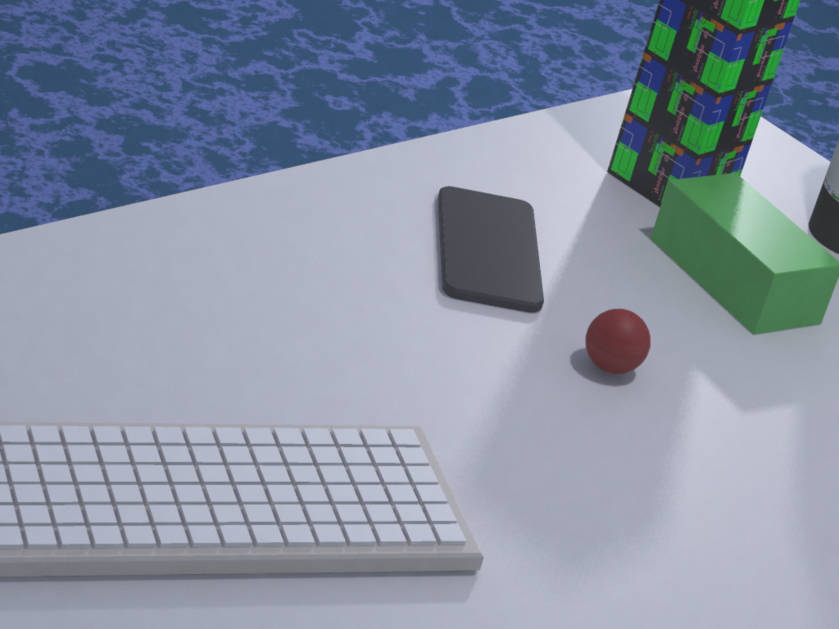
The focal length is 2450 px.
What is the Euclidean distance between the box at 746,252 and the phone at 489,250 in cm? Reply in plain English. It's about 19 centimeters.
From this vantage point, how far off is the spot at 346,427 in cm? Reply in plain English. It's about 153 centimeters away.
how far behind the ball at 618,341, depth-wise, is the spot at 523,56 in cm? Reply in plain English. The spot at 523,56 sits 206 centimeters further back.
